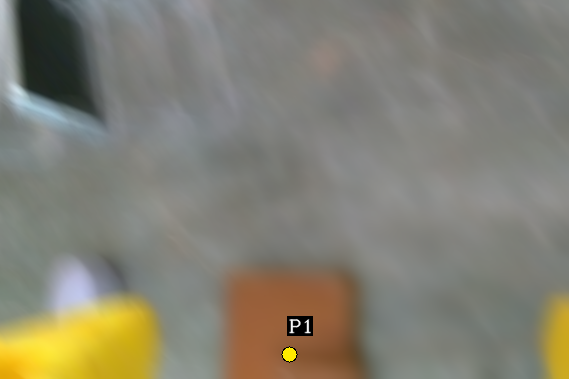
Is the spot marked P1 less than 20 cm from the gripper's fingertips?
Yes

